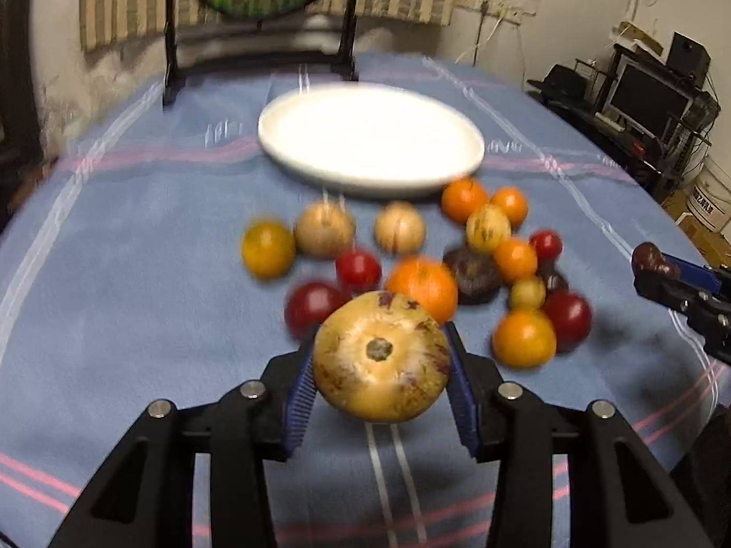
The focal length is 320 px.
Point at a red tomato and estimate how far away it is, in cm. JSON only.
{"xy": [358, 270], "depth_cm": 20.0}
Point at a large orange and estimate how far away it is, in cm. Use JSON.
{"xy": [425, 279], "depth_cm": 18.3}
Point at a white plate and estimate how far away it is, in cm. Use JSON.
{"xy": [349, 135], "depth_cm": 36.6}
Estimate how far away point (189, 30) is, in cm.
82.1
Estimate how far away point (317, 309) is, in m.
0.165
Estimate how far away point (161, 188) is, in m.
0.260
